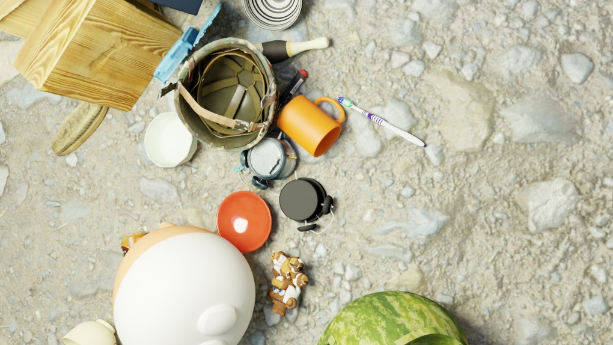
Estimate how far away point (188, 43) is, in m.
1.072
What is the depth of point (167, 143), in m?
1.137
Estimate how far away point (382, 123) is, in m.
1.014
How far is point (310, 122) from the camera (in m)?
1.007
